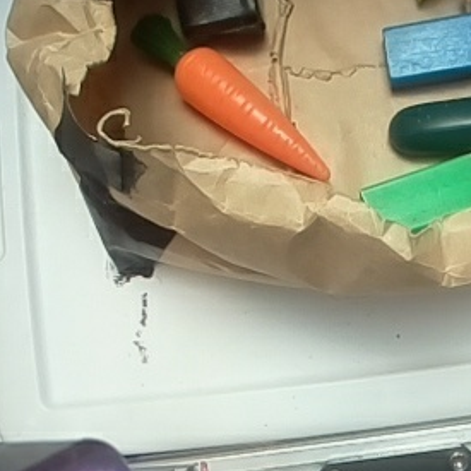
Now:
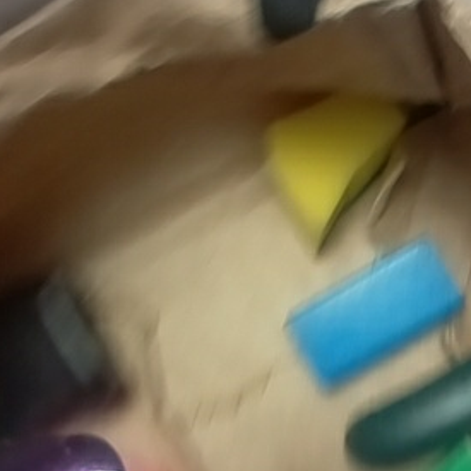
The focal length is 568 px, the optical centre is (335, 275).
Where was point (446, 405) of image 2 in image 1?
[463, 115]
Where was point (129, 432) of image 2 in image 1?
[245, 60]
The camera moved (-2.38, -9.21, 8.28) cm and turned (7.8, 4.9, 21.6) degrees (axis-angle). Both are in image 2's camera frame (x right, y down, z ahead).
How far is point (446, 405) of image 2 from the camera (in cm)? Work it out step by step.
Match in image 1: (463, 115)
Lens distortion: small
Corrected for the turn = (463, 115) rotated by (-7.8, -4.9, -21.6) degrees = (360, 170)
Shift in y = 170 - 405 = -235 px
Pixels from centre = 170 - 275 = -105 px
Depth = (focal length * move down - pixels from centre * move ahead) / shift = (568 * (-9.21) - (-105) * 8.28) / (-235) = (-5231.28 - (-869.4)) / (-235) = -4361.88 / (-235) = 18.6 cm
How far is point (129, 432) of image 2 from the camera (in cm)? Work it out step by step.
Match in image 1: (245, 60)
Lens distortion: small
Corrected for the turn = (245, 60) rotated by (-7.8, -4.9, -21.6) degrees = (141, 195)
Shift in y = 195 - 432 = -237 px
Pixels from centre = 195 - 275 = -80 px
Depth = (focal length * move down - pixels from centre * move ahead) / shift = (568 * (-9.21) - (-80) * 8.28) / (-237) = (-5231.28 - (-662.4)) / (-237) = -4568.88 / (-237) = 19.3 cm
